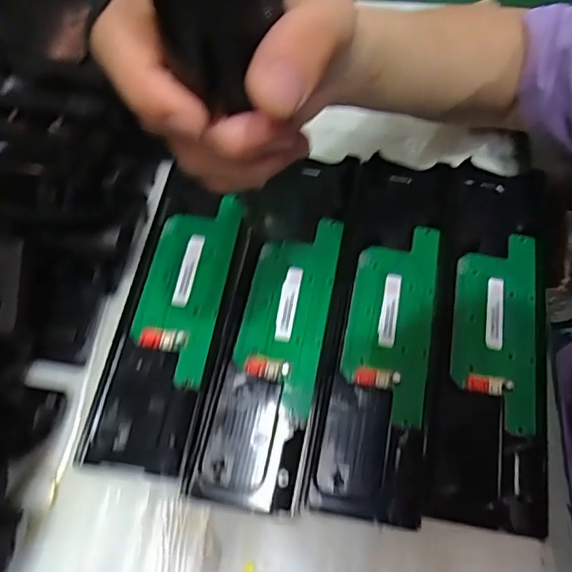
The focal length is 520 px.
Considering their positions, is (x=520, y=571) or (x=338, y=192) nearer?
(x=520, y=571)

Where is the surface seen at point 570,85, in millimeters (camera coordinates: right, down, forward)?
(175, -123, 297)

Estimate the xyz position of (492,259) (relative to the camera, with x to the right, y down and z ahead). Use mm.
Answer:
(144, -18, 347)

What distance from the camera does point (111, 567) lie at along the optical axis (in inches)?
12.05

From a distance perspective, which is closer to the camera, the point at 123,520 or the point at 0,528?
the point at 0,528

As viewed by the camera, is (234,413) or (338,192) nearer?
(234,413)

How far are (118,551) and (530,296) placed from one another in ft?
0.968

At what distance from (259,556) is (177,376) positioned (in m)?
0.114

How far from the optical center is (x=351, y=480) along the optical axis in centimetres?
30.8

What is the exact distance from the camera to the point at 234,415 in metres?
0.332

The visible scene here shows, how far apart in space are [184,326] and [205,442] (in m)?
0.074

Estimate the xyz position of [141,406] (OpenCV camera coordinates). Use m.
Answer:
(-0.088, 0.073, 0.333)

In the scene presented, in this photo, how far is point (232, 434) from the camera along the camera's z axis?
1.075 feet

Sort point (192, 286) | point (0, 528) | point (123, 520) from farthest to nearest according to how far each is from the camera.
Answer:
point (192, 286)
point (123, 520)
point (0, 528)

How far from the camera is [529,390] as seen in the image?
0.312 meters

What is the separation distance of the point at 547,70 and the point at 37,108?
0.321 m

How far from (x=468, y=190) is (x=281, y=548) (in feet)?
0.895

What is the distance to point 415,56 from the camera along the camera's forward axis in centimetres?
26.9

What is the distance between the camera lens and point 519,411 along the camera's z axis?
0.309 m

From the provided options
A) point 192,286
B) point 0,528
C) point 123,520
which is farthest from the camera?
point 192,286

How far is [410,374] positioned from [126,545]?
0.191 meters

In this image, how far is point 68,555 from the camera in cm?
31.1

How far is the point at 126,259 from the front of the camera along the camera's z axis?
1.235 feet
